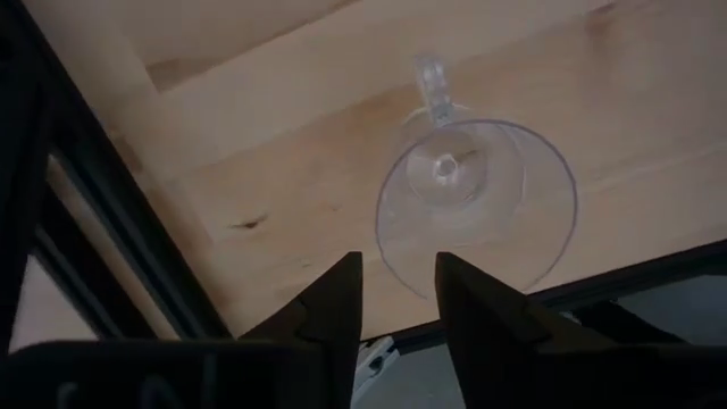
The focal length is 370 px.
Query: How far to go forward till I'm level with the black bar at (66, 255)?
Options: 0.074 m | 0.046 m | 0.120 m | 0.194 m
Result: 0.120 m
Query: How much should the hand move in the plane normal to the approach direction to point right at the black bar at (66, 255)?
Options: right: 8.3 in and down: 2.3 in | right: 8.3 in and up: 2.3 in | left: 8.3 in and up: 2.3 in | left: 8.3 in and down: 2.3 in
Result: left: 8.3 in and down: 2.3 in
